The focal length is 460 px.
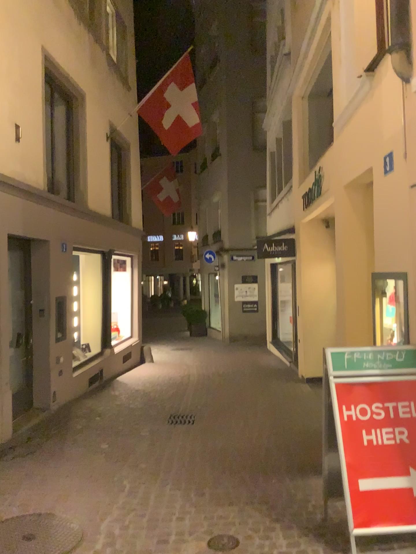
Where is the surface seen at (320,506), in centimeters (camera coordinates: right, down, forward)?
(79, 164, 321)

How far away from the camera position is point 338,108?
4.57 meters

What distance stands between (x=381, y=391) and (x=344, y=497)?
2.23 ft

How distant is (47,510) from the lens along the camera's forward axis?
10.8 feet

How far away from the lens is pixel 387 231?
3746mm

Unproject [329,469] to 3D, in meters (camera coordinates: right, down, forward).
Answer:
(0.92, 1.50, 3.47)

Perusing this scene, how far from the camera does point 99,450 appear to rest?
469cm

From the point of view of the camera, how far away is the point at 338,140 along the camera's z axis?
482 cm

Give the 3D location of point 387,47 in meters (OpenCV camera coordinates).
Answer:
(1.25, -1.55, 3.19)

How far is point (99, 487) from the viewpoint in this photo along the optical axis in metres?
3.73

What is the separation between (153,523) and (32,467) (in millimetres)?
1670

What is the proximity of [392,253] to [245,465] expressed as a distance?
7.48 feet

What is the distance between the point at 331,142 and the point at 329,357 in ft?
9.06

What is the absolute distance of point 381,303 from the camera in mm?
4008

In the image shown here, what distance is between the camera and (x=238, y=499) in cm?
343

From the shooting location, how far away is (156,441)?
16.3ft
